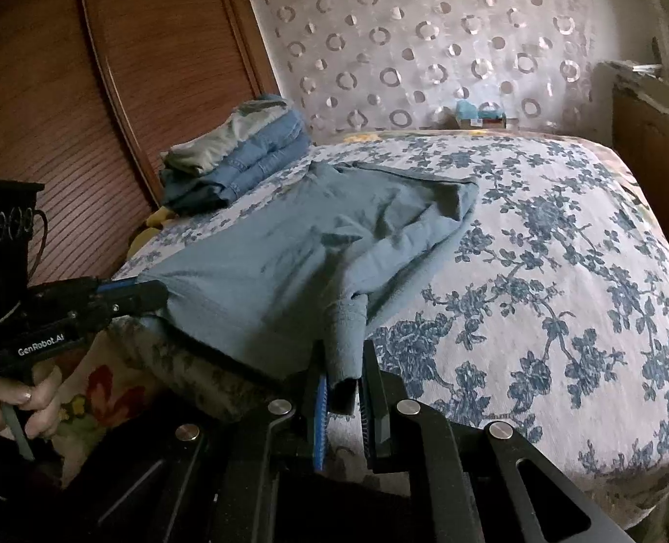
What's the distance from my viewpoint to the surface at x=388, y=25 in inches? 63.6 inches
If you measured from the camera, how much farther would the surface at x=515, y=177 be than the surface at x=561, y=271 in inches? 5.0 inches
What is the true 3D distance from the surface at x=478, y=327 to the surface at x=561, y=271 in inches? 3.6 inches
